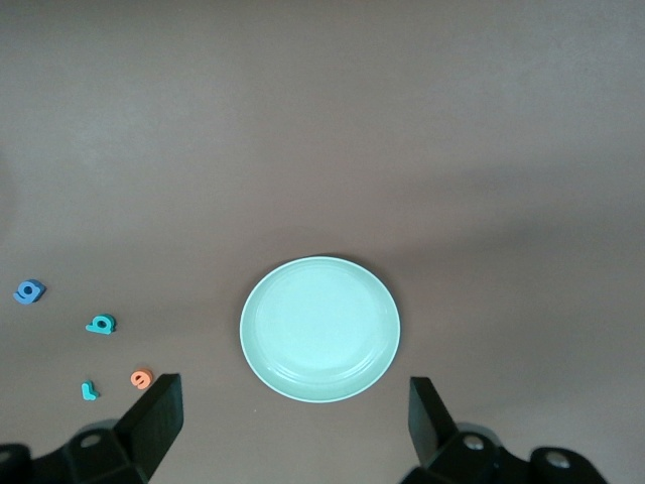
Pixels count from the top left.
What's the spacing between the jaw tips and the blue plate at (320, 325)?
344 mm
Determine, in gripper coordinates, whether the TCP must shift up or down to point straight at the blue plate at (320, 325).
down
